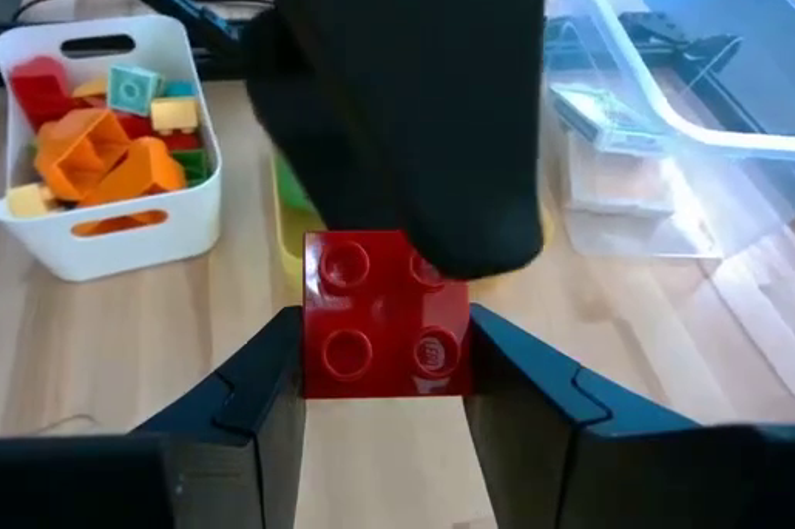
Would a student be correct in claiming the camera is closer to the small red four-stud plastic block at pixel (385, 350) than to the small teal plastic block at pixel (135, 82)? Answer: Yes.
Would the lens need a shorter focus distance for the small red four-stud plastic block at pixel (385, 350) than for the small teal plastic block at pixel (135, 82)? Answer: Yes.
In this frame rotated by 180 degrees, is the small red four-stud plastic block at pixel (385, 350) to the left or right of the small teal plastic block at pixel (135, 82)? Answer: Left.
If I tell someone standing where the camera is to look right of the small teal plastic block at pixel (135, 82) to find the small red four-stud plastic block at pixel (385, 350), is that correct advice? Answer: Yes.
